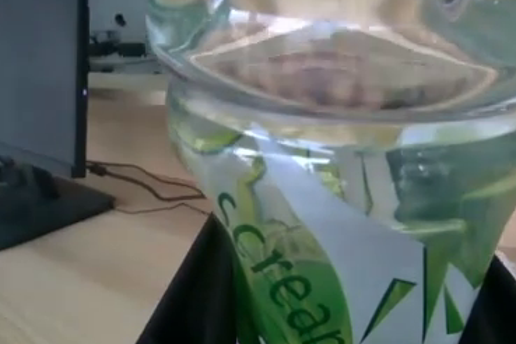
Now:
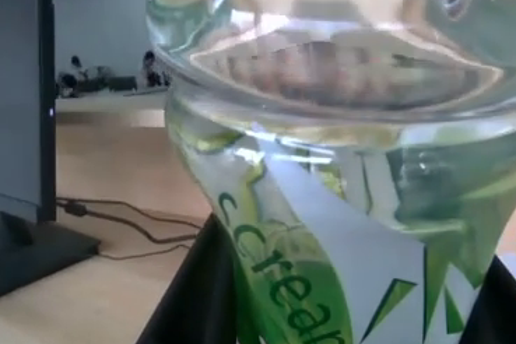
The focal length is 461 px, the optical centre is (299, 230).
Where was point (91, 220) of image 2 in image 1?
[109, 179]
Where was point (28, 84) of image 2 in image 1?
[67, 70]
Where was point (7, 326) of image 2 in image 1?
[43, 259]
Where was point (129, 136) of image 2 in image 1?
[141, 110]
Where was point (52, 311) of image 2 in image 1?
[78, 250]
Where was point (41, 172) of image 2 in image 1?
[75, 140]
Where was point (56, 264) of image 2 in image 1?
[79, 215]
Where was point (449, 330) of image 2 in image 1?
on the gripper
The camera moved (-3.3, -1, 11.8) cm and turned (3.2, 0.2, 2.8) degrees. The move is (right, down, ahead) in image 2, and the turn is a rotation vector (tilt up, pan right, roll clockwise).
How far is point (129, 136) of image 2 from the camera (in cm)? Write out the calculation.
Match in image 1: (141, 110)
Lens distortion: small
With the camera's turn undone = (141, 110) rotated by (-3.2, -0.2, -2.8) degrees = (136, 145)
Disparity in y = 145 - 136 = 9 px, too small to triangulate
Depth by eye ≈ 62.7 cm
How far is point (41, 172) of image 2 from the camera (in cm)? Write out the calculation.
Match in image 1: (75, 140)
Lens distortion: small
With the camera's turn undone = (75, 140) rotated by (-3.2, -0.2, -2.8) degrees = (71, 177)
Disparity in x = 71 - 41 = 30 px
Pixels from centre = 71 - 299 = -228 px
Depth = (focal length * move right - pixels from centre * move ahead) / disparity = (461 * (-3.3) - (-228) * 11.8) / 30 = (-1521.3 - (-2690.4)) / 30 = 1169.1 / 30 = 39.0 cm
